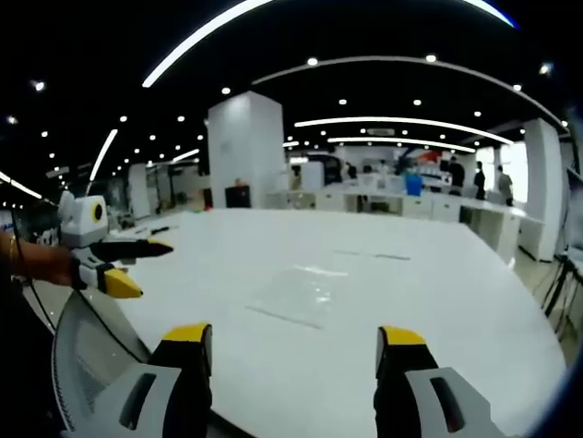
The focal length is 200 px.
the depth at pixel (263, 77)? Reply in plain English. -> Roughly 230.1 centimeters.
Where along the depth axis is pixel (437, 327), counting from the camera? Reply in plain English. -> I'd estimate 24.6 centimeters.
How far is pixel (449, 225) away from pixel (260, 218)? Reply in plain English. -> Looks like 117.3 centimeters.
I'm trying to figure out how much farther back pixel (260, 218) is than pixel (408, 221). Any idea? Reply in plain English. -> Around 20.8 centimeters, I think.
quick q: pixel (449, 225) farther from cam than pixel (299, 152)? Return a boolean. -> false
